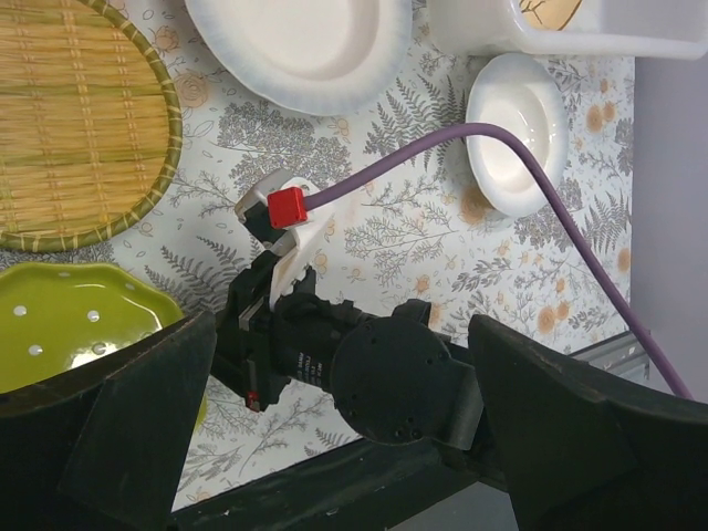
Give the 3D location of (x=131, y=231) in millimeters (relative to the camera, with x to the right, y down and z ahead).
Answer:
(-165, -29, 332)

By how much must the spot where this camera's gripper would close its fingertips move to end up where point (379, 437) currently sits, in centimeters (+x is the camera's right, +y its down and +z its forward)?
(1.6, 5.5, 3.9)

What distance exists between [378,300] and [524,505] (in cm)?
35.6

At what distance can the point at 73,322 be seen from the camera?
0.308 metres

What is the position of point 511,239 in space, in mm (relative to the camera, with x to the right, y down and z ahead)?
(215, -39, 560)

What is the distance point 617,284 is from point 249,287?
26.38 inches

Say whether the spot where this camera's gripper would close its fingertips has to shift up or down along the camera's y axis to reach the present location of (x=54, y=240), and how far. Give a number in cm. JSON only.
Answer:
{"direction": "up", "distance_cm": 3.8}

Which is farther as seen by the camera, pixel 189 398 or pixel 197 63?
pixel 197 63

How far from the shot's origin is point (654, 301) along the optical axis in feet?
2.455

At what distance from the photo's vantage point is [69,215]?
0.976 ft

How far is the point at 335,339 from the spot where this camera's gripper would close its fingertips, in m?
0.114

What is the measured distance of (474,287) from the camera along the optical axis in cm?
53.1

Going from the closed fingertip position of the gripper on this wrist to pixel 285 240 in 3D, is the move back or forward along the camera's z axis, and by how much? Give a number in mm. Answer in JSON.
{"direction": "forward", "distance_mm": 95}

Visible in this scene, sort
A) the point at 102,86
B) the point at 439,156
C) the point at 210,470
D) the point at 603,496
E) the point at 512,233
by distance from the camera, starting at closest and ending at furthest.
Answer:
the point at 603,496, the point at 102,86, the point at 210,470, the point at 439,156, the point at 512,233

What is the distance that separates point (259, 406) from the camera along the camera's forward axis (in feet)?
0.982

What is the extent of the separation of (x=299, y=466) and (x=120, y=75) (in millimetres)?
372

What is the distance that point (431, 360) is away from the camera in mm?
188

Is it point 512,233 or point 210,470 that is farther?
point 512,233

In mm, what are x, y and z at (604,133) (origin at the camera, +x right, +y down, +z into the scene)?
(390, -205, 646)

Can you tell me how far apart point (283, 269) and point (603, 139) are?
0.613m

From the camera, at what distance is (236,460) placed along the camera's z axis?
39.2cm

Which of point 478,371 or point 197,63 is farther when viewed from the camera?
point 197,63

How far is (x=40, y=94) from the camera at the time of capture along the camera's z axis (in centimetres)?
28.8

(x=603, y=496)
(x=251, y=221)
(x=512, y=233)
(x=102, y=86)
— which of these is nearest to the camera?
(x=603, y=496)

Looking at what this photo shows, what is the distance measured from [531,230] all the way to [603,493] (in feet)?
1.814

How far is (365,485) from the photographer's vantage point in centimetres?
47.2

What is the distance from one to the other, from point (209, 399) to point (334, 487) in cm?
17.4
